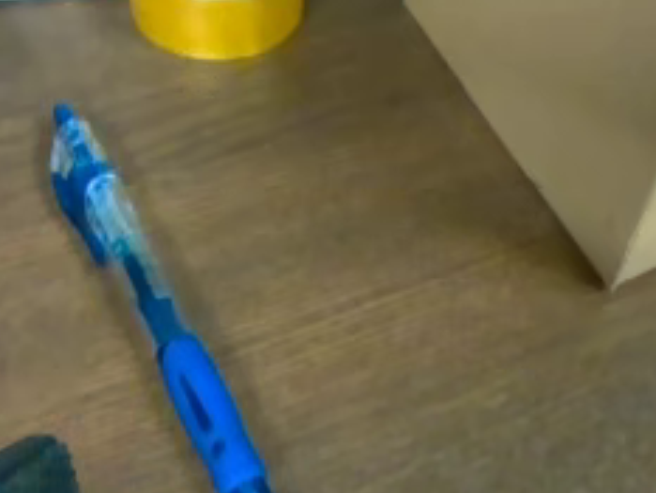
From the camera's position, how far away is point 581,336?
0.248 metres

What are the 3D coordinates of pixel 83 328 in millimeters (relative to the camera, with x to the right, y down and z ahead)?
(-59, 20, 252)

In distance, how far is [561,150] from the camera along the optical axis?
25.3 centimetres

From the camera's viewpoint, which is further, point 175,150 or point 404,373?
point 175,150

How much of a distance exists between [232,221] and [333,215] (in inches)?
1.10

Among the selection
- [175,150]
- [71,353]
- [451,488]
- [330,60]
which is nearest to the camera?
[451,488]

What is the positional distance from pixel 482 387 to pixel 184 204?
99 mm

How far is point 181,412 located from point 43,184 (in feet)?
0.282

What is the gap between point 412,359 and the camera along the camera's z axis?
0.245 meters

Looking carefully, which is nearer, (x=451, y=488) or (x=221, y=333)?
(x=451, y=488)

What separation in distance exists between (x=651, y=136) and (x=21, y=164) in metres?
0.177

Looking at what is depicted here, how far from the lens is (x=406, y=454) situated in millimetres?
231

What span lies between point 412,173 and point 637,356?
0.087m

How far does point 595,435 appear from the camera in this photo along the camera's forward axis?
0.232 metres

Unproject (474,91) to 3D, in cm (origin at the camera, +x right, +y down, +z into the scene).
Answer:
(4.8, -5.1, 29.5)

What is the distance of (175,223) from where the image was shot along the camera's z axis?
0.270m

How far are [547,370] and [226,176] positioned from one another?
0.109m

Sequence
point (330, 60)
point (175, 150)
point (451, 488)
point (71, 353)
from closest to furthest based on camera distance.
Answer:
point (451, 488), point (71, 353), point (175, 150), point (330, 60)

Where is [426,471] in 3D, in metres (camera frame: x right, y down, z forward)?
(0.025, 0.054, 0.228)

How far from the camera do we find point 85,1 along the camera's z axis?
32.2cm

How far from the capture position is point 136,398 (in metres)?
0.241

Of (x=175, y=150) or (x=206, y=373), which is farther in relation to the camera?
(x=175, y=150)

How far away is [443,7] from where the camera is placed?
0.293m
